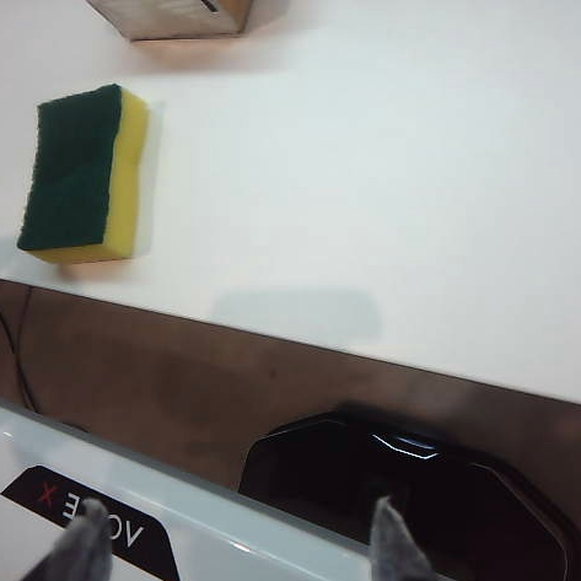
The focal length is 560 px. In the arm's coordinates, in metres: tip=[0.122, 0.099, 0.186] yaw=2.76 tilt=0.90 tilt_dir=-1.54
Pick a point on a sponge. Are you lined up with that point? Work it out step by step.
Sponge: at (82, 205)
Spot straight below the gripper: (557, 449)
Offset right in the picture ≈ -0.207 m
Offset up in the picture ≈ 0.145 m
Picture right, in the arm's axes = (cos(yaw), sin(yaw)) = (cos(2.76), sin(2.76)) = (-0.928, 0.372)
Picture up, in the arm's axes = (-sin(yaw), cos(yaw)) = (-0.372, -0.928)
Move = offset right × picture right + offset up × picture up = -0.207 × (-0.928, 0.372) + 0.145 × (-0.372, -0.928) = (0.138, -0.212) m
Target = tip + move = (0.122, 0.099) + (0.138, -0.212) = (0.260, -0.113) m
Distance to move = √(0.138² + (-0.212)²) = 0.253 m
Lined up (within 0.02 m)? 0.253 ≥ 0.02, so no
